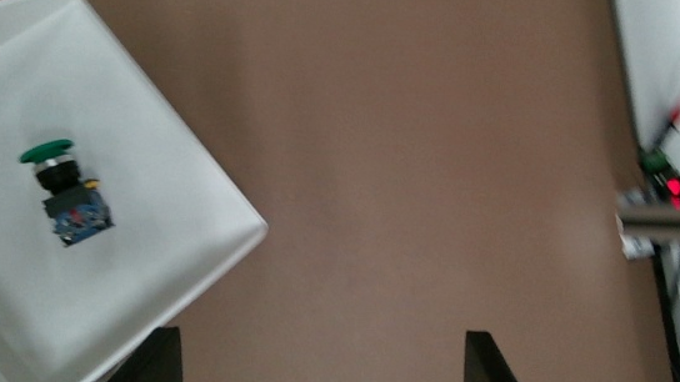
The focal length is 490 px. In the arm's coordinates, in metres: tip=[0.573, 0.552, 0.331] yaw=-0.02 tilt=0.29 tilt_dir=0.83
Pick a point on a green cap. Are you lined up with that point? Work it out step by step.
Green cap: pixel (54, 149)
Going straight down, the gripper lands at: (282, 258)
Error right in the picture ≈ -0.184 m
Error up in the picture ≈ 0.097 m
Picture right, in the arm's axes = (cos(yaw), sin(yaw)) = (cos(-0.02), sin(-0.02)) = (1.000, -0.020)
Picture up, in the arm's axes = (-sin(yaw), cos(yaw)) = (0.020, 1.000)
Move = error right * picture right + error up * picture up = -0.184 * (1.000, -0.020) + 0.097 * (0.020, 1.000) = (-0.182, 0.101) m
Goal = tip + move = (0.573, 0.552) + (-0.182, 0.101) = (0.391, 0.653) m
Distance to move = sqrt((-0.182)^2 + 0.101^2) = 0.208 m
Lined up (within 0.02 m)? 0.208 >= 0.02, so no
